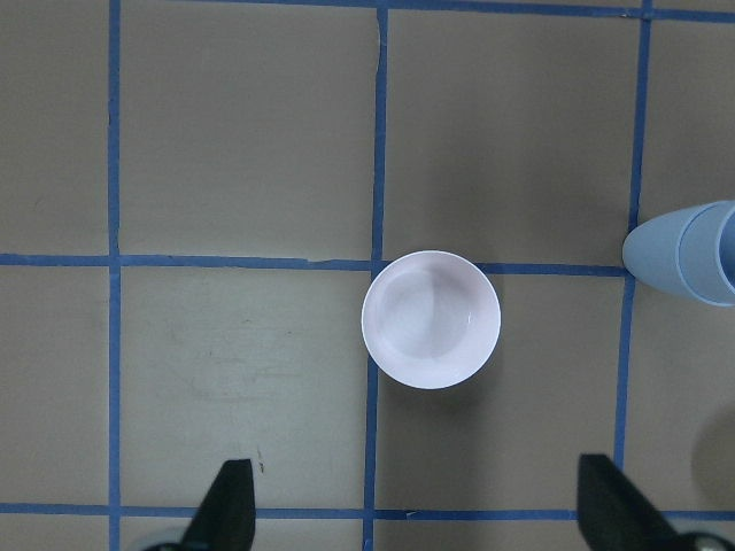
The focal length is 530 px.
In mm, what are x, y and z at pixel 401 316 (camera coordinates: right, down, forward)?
(29, 37, 504)

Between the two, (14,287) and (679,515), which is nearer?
(14,287)

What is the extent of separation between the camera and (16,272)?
492mm

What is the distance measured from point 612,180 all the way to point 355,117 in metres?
0.249

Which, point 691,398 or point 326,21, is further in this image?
point 691,398

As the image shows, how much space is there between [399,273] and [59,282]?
0.316 metres

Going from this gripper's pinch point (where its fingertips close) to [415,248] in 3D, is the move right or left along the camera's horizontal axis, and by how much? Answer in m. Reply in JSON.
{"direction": "right", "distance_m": 0.030}

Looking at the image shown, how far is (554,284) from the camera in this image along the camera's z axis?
0.507m

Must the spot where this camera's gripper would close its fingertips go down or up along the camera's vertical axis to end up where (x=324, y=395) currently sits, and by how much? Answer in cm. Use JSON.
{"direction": "down", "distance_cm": 5.5}

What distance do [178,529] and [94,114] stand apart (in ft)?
1.306

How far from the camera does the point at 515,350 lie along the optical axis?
51.0cm

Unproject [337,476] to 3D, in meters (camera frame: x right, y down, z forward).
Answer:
(-0.032, 0.192, 0.512)

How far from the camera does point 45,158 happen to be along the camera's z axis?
1.596 ft

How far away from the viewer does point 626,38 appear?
49.4 centimetres

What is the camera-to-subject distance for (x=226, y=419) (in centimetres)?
50.6

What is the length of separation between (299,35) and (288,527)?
46.4 centimetres

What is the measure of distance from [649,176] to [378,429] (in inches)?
13.88

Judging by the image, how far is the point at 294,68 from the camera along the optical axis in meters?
0.488

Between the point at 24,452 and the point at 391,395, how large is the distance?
0.351 metres

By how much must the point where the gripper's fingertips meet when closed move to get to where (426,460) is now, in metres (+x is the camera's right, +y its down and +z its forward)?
(0.042, 0.119, 0.353)

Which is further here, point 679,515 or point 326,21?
point 679,515

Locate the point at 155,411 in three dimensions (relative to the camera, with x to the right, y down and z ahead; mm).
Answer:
(-203, 127, 503)

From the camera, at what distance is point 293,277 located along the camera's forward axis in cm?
49.9

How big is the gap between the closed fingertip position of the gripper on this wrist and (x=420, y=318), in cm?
34.6

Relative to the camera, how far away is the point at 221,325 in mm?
500
